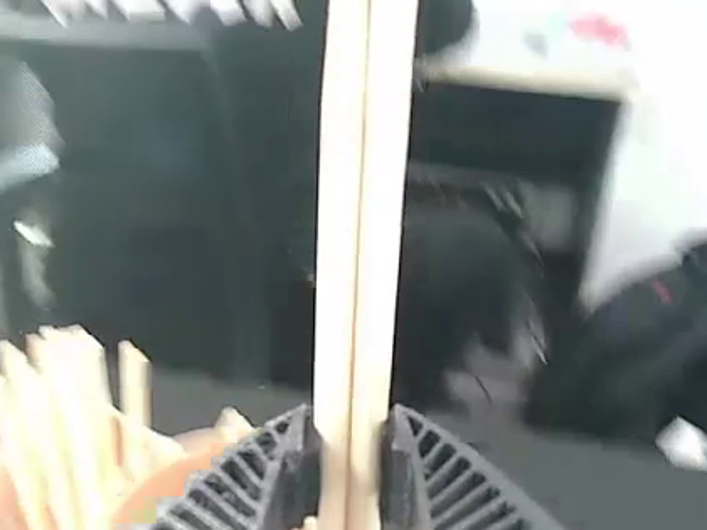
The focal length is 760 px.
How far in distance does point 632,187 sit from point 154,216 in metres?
0.92

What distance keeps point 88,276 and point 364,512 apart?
736 mm

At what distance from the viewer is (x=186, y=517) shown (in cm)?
9.7

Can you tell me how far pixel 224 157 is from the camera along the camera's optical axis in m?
0.72

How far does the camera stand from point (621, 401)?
1.13 meters

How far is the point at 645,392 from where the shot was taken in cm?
111.3

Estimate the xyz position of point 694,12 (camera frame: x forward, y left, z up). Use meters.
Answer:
(1.219, -0.544, 0.402)

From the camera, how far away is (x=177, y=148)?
28.46 inches

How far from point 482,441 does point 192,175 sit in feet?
1.28

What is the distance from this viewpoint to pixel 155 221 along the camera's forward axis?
761 millimetres

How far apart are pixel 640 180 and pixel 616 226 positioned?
0.312 feet

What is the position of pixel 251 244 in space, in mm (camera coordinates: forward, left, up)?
(759, 100, 20)

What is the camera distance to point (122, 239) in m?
0.78

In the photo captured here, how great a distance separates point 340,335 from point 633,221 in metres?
1.36

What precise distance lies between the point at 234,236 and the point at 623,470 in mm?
431

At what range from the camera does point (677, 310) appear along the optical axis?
1.08m

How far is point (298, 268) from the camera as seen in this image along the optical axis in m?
0.78

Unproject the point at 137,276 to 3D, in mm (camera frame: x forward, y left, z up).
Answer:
(793, 220, -12)
